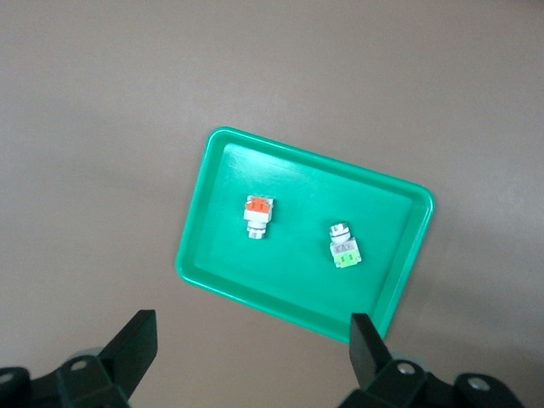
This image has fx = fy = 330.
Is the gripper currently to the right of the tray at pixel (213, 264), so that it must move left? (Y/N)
Y

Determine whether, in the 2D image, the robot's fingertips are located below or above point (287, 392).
above

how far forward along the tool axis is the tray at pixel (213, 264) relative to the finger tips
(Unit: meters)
0.372 m

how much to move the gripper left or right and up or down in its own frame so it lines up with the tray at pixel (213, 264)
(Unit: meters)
left: 0.090 m / down: 0.064 m

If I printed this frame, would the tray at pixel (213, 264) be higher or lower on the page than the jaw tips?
higher

